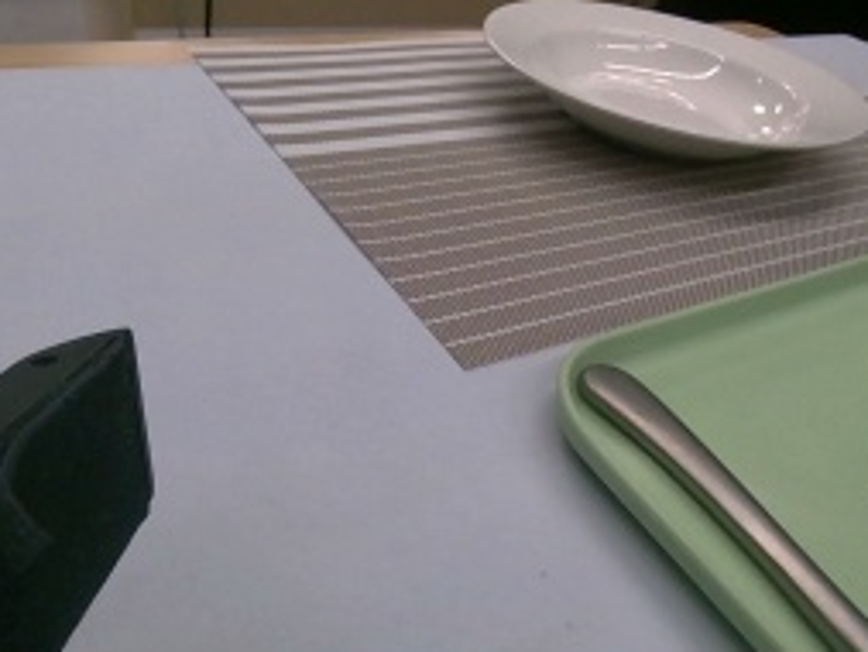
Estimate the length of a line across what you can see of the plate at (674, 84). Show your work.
Physical size ~ 19.5 cm
Opposite edges: (487, 42), (861, 130)
Size in pixels = sqrt((861 - 487)**2 + (130 - 42)**2) = 384 px
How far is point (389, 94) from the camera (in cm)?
40.8
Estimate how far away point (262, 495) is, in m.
0.188
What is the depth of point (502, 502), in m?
0.197
